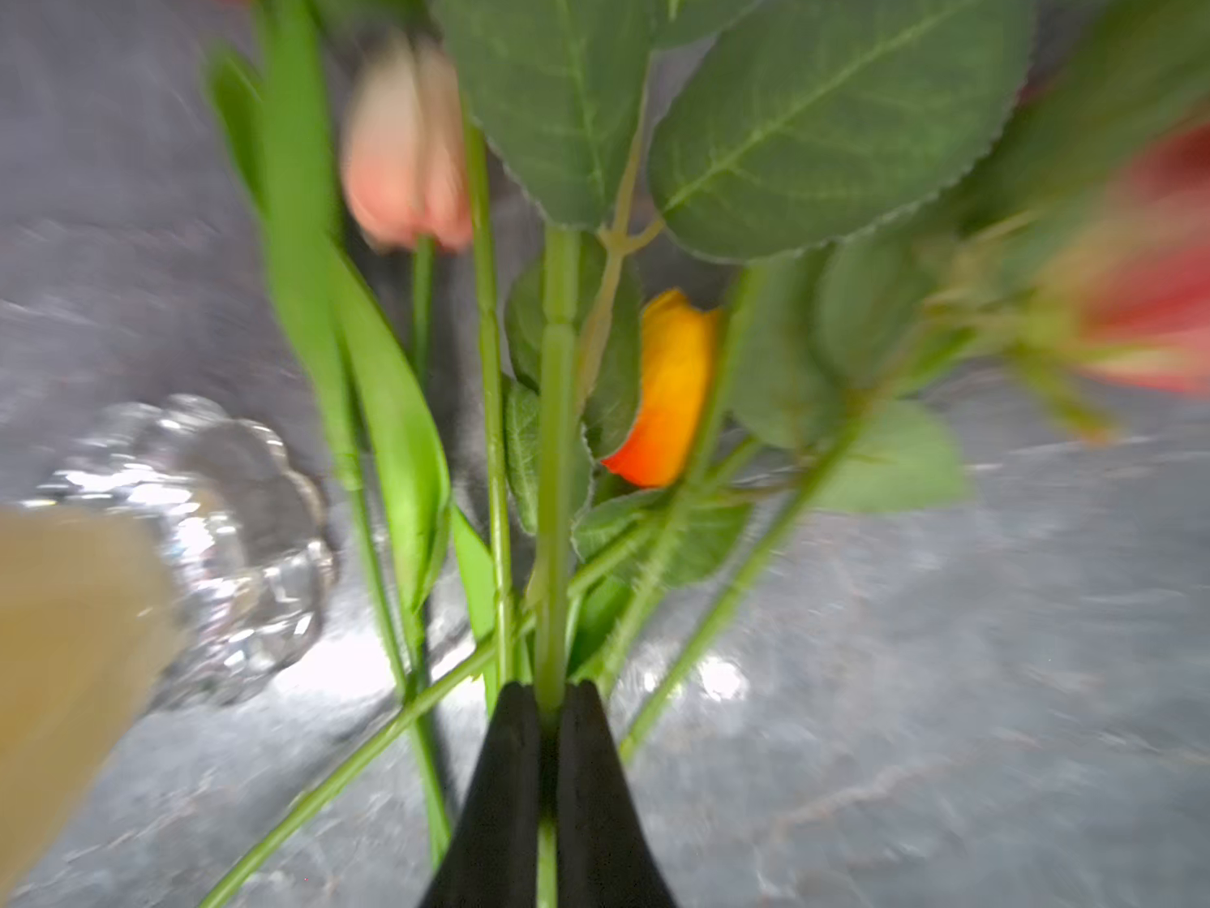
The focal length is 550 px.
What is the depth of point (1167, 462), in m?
0.143
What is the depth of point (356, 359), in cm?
13.8
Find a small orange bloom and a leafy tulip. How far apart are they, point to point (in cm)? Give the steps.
Small orange bloom: at (678, 328), depth ≈ 12.6 cm
Leafy tulip: at (402, 159), depth ≈ 12.4 cm
Difference in the image plane ≈ 7.2 cm
Depth difference = 12.6 − 12.4 = 0.2 cm
Total distance = √(difference in the image plane² + depth difference²) = √(7.2² + 0.2²) = 7.2 cm
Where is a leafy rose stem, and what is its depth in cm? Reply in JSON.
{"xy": [629, 540], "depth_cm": 13.8}
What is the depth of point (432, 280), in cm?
15.5
